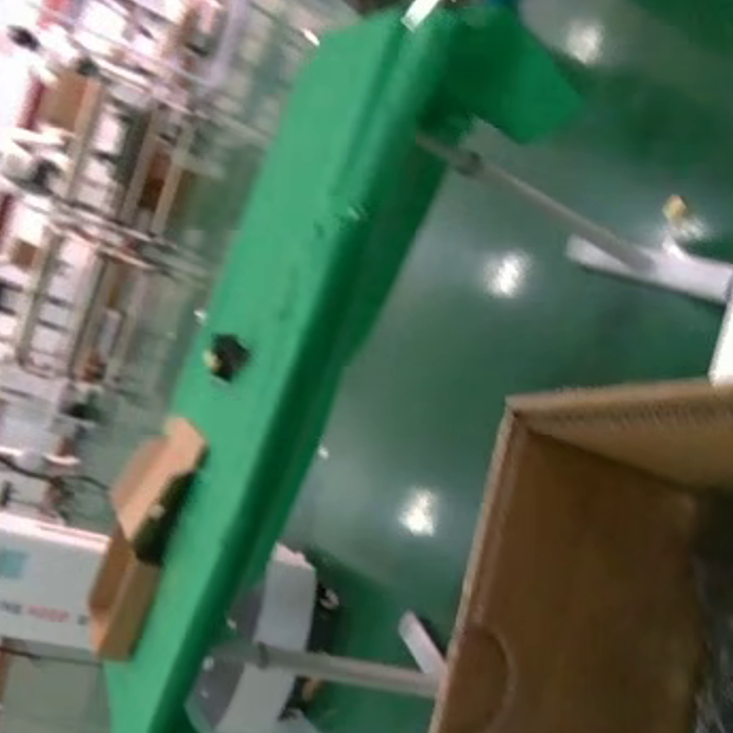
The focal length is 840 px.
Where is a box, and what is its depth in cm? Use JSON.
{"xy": [148, 491], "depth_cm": 141.2}
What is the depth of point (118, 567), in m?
1.511
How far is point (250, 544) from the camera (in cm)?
118.8
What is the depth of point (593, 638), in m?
0.371
